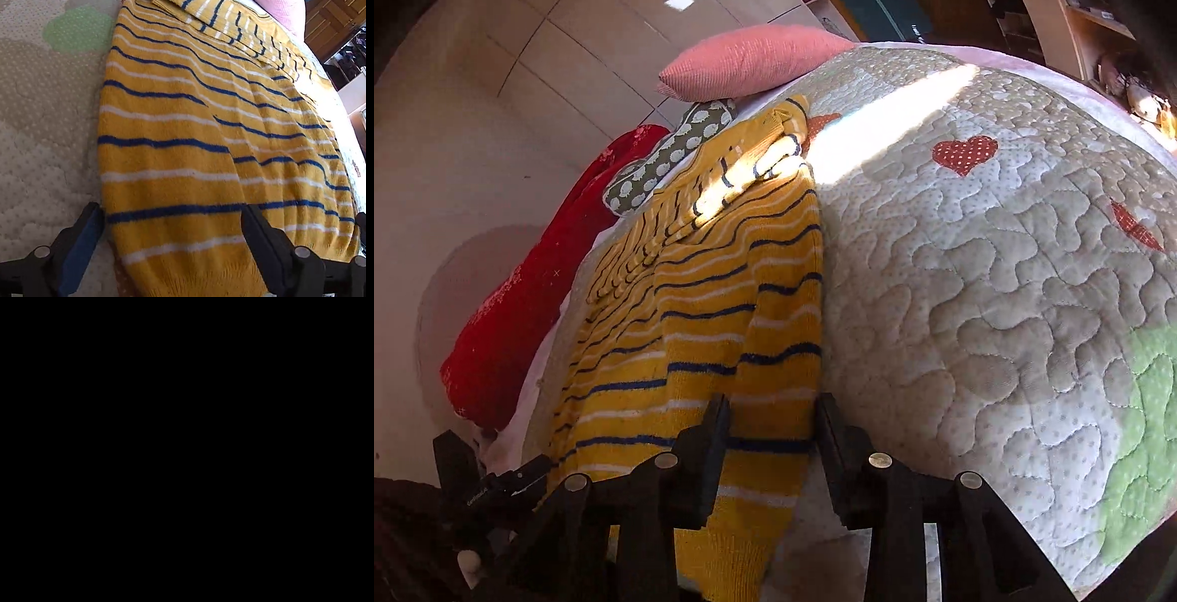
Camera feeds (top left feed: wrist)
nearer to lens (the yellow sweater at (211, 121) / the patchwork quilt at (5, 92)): patchwork quilt
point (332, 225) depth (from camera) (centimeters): 19
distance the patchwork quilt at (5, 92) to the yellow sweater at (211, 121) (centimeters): 14
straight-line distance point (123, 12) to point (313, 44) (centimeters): 292
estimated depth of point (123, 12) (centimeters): 19
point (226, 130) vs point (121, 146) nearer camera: point (121, 146)
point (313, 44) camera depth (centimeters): 225
